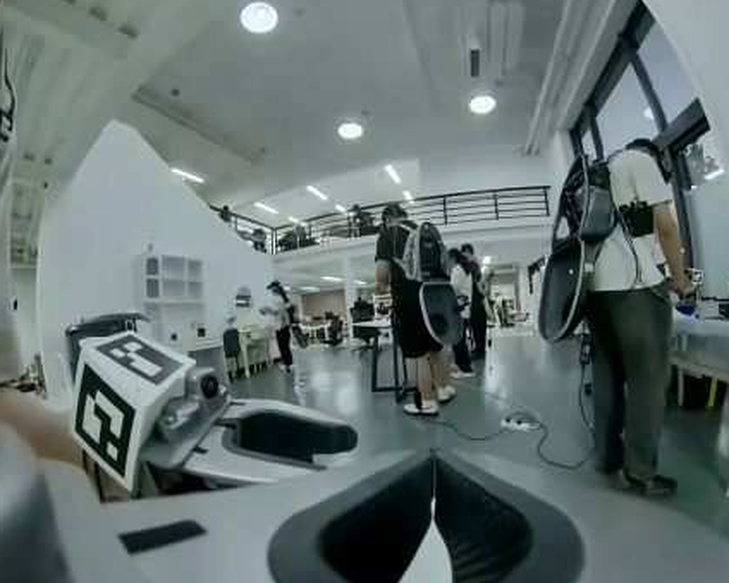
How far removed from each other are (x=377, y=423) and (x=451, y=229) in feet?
16.845

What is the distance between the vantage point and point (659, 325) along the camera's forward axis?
57.0 centimetres

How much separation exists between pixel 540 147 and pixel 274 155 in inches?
277.84

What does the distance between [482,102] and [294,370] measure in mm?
6225

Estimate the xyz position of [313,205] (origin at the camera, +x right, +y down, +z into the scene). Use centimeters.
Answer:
(-160.1, -262.7, 810.8)

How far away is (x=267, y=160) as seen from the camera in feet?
24.348

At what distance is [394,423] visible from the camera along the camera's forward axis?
6.244ft

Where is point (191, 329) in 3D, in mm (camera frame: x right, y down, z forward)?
(-2589, 492, 3705)

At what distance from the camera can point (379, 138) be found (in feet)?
20.881

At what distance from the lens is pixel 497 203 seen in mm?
5714

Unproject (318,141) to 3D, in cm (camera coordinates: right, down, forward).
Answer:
(-132.3, -391.1, 664.6)

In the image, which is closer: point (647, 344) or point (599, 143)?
point (647, 344)

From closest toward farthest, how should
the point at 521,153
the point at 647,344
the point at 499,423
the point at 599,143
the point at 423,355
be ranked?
1. the point at 647,344
2. the point at 499,423
3. the point at 423,355
4. the point at 599,143
5. the point at 521,153

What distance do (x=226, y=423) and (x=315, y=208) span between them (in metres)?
8.484

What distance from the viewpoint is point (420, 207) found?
21.074 feet

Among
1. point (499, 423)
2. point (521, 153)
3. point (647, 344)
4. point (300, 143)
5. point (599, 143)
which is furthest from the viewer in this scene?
point (300, 143)

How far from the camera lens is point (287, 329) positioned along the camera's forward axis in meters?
4.686

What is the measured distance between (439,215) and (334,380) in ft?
15.534

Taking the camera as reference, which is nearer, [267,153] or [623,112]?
[623,112]

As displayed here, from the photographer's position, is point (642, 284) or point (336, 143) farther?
point (336, 143)

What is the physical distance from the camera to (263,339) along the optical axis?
16.216 ft

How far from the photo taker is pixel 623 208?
0.683m

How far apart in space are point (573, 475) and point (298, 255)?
7.338 m
